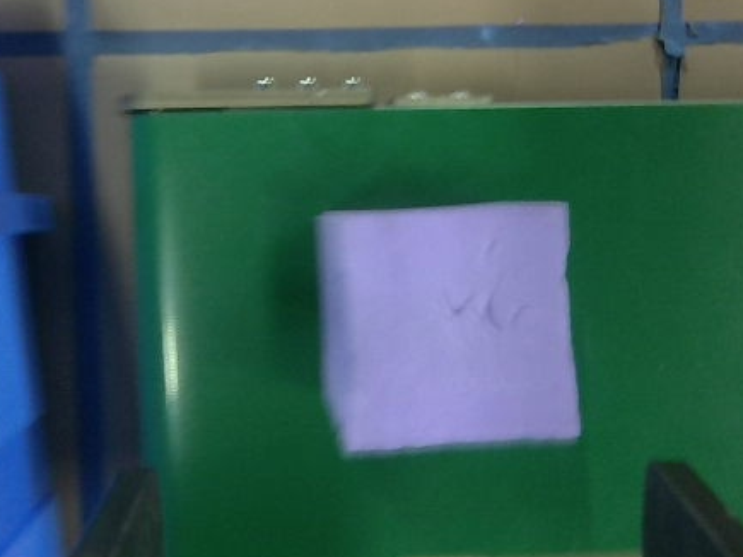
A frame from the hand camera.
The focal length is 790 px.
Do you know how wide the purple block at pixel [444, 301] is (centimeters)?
It's about 7.4 cm across.
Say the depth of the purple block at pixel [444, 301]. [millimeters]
About 232 mm from the camera.
